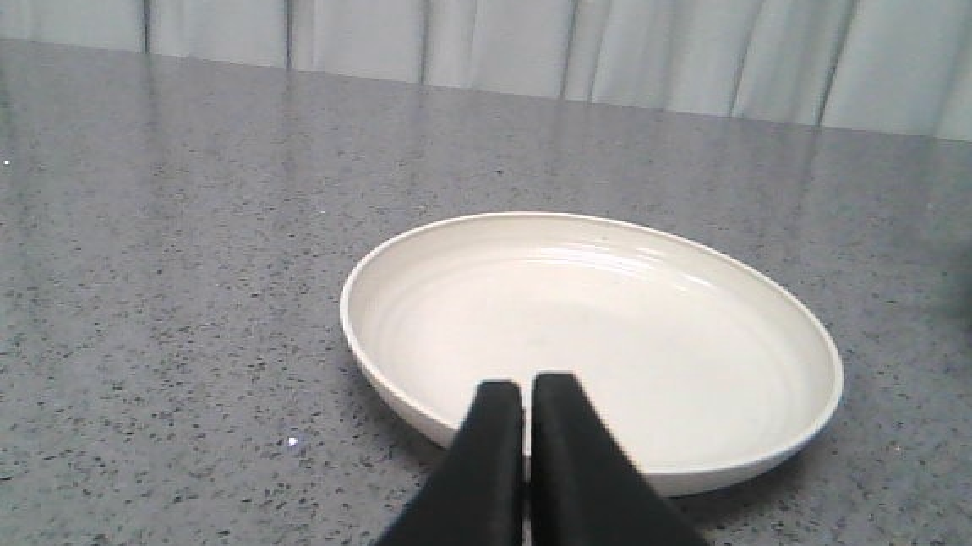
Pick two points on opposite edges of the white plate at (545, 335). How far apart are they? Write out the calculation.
Actual span ≈ 18.8 cm
Opposite edges: (344, 291), (839, 401)
Apparent span = sqrt((839 - 344)^2 + (401 - 291)^2) = 507 px
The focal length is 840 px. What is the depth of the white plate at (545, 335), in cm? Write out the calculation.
Depth = focal length * actual span / apparent span = 840 * 18.8 / 507 = 31.1 cm
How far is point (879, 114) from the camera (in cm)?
77.8
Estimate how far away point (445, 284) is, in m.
0.378
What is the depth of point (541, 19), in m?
0.742
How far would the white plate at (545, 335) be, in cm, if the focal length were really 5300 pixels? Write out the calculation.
Depth = focal length * actual span / apparent span = 5300 * 18.8 / 507 = 196.5 cm
